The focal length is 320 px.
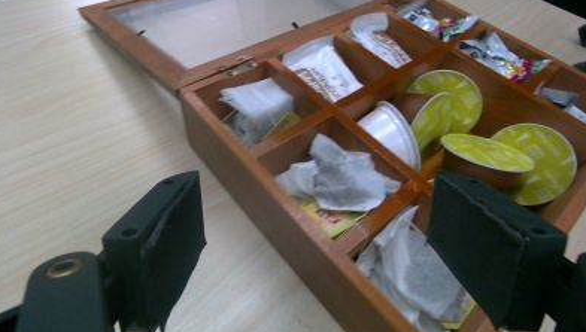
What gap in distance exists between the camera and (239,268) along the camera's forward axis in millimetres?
181

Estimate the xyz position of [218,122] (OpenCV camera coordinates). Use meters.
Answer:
(-0.041, -0.024, 0.176)

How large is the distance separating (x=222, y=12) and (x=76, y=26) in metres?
0.139

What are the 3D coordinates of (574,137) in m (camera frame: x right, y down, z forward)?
(0.185, -0.019, 0.216)

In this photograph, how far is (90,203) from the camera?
0.194m

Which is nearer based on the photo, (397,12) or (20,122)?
(20,122)

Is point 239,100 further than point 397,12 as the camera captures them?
No

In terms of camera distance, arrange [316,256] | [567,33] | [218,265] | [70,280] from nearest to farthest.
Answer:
[70,280] → [316,256] → [218,265] → [567,33]

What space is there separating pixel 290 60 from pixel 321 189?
104 millimetres

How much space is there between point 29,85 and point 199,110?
17.0 centimetres

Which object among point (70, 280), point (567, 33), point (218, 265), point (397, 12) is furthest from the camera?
point (567, 33)

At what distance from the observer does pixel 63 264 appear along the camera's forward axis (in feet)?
0.202

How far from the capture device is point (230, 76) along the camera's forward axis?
0.203 m

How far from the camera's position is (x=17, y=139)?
0.215m

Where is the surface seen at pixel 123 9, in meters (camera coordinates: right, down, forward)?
(-0.161, -0.148, 0.302)

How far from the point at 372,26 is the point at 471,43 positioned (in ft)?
0.265

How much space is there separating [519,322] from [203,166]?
190mm

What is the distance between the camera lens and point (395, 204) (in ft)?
0.516

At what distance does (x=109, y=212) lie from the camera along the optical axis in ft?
0.629

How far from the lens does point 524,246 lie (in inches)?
2.54

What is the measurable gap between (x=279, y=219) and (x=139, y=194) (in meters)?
0.100

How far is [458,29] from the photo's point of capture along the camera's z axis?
0.908 feet

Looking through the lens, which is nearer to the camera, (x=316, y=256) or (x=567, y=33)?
(x=316, y=256)
